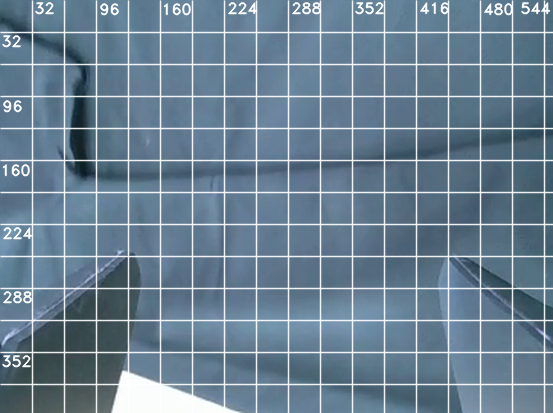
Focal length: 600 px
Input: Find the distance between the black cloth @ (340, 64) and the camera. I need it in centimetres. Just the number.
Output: 22.7
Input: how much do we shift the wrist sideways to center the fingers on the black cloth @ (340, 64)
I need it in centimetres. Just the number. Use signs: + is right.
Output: +1.9
